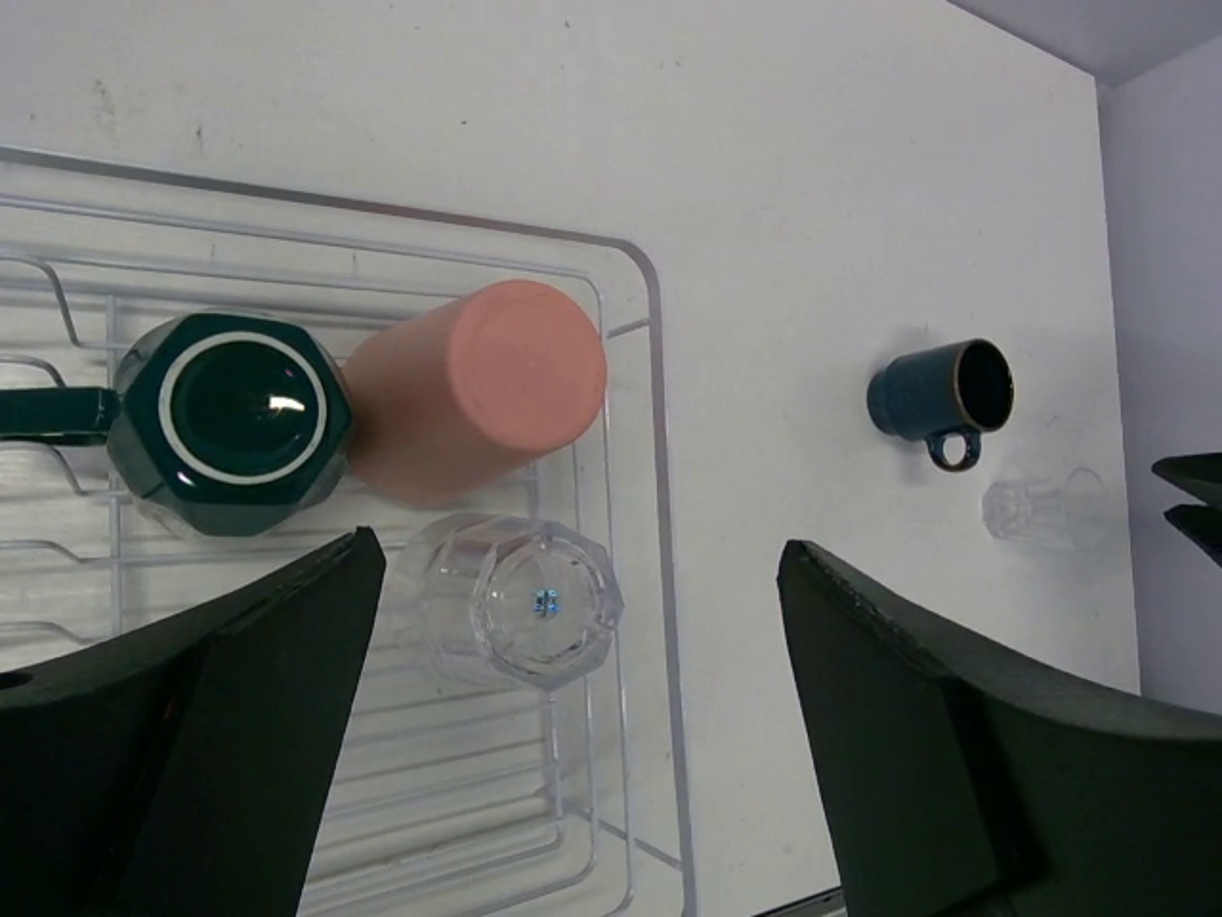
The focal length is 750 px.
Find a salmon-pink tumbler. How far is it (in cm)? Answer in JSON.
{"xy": [468, 390], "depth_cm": 24.4}
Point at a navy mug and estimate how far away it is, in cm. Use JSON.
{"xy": [951, 390], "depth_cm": 48.1}
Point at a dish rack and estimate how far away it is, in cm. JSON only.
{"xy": [478, 801], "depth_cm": 38.7}
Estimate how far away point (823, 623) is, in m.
0.121
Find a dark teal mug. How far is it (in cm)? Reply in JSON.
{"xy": [222, 421], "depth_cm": 22.1}
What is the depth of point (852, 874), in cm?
10.6
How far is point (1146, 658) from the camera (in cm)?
72.8
